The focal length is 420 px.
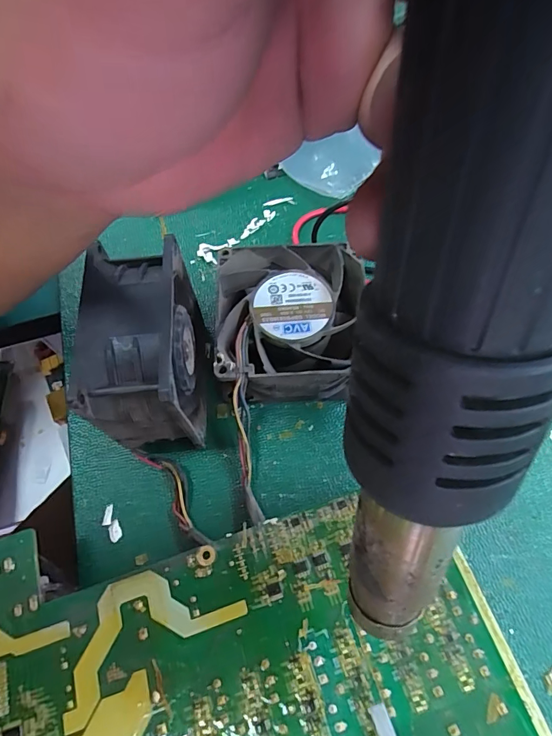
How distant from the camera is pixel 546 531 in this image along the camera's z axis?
0.206 metres

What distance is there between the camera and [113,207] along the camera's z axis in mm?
104

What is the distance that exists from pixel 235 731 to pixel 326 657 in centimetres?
4.0

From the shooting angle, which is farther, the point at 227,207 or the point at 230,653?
the point at 227,207

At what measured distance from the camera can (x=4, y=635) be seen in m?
0.165

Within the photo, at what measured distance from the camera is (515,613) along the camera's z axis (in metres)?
0.192

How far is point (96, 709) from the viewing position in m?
0.154

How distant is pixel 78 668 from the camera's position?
0.521ft

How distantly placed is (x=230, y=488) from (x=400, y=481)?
15.5cm

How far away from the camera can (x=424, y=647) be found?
15.8 cm

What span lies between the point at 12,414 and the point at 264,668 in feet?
2.693

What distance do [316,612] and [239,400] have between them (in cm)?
9.7

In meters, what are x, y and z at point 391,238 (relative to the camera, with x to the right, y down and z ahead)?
(0.019, -0.021, 0.069)

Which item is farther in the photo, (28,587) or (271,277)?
(271,277)

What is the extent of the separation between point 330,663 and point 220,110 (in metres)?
0.178

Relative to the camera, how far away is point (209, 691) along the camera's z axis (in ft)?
0.508

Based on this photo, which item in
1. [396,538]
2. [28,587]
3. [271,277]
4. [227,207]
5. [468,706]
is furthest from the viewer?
[227,207]

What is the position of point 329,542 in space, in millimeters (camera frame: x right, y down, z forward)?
(22, 72, 175)

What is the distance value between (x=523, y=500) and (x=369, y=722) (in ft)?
0.411

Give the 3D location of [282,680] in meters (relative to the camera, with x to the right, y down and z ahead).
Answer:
(0.002, 0.115, 0.156)

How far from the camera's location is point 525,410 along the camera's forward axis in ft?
0.201

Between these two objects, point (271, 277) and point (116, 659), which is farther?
point (271, 277)

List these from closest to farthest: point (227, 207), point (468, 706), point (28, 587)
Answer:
point (468, 706), point (28, 587), point (227, 207)
